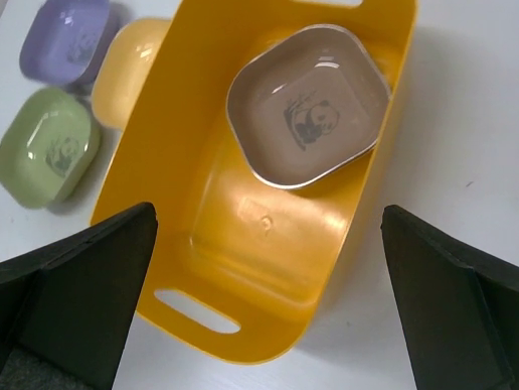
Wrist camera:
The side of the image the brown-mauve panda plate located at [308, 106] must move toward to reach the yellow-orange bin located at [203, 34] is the left.
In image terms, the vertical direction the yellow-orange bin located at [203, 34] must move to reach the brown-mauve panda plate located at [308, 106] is down.
